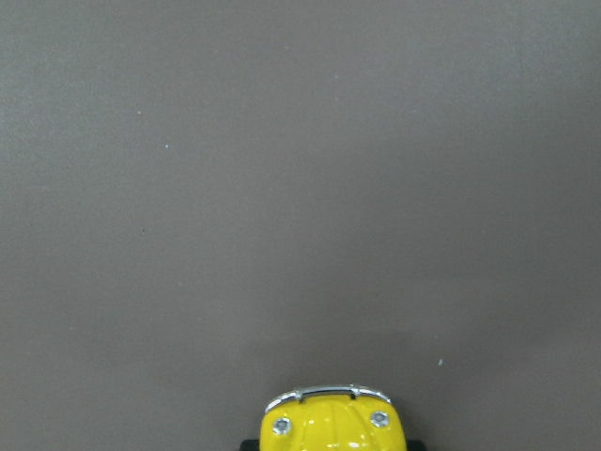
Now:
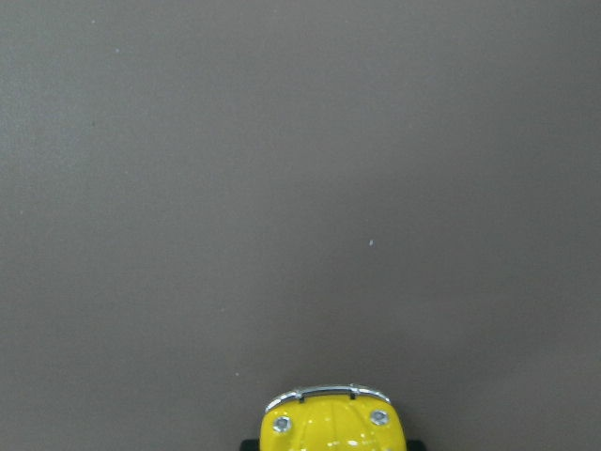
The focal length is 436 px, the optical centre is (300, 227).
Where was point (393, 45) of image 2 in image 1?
[464, 135]
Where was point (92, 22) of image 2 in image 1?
[137, 110]
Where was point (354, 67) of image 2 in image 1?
[421, 161]
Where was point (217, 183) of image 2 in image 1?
[275, 293]
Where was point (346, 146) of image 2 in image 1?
[413, 250]
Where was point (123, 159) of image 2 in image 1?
[175, 266]
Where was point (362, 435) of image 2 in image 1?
moved
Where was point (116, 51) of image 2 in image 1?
[165, 144]
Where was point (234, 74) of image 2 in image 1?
[291, 170]
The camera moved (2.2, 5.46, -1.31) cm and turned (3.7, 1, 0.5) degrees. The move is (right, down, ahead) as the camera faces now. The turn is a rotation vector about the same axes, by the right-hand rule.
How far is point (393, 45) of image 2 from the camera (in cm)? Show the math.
Match in image 1: (464, 135)
Lens distortion: small
Corrected for the turn = (464, 135) rotated by (-3.7, -1, -0.5) degrees = (453, 163)
Shift in y = 163 − 45 = 118 px
Pixels from centre = 163 − 227 = -64 px
Depth = (focal length × move down − pixels from centre × move ahead) / shift = (436 × 5.46 − (-64) × (-1.31)) / 118 = (2380.56 − 83.84) / 118 = 2296.72 / 118 = 19.5 cm
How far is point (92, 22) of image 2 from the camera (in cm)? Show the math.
Match in image 1: (137, 110)
Lens distortion: small
Corrected for the turn = (137, 110) rotated by (-3.7, -1, -0.5) degrees = (130, 140)
Shift in y = 140 − 22 = 118 px
Pixels from centre = 140 − 227 = -87 px
Depth = (focal length × move down − pixels from centre × move ahead) / shift = (436 × 5.46 − (-87) × (-1.31)) / 118 = (2380.56 − 113.97) / 118 = 2266.59 / 118 = 19.2 cm
